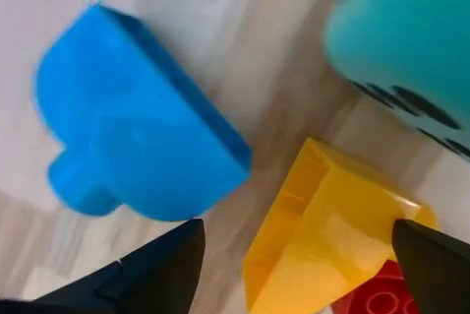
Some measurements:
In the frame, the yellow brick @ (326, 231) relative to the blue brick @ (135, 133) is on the right.
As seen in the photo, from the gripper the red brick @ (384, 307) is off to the right.
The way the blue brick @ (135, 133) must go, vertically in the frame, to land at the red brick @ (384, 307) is down.
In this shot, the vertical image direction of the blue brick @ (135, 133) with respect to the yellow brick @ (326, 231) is up.
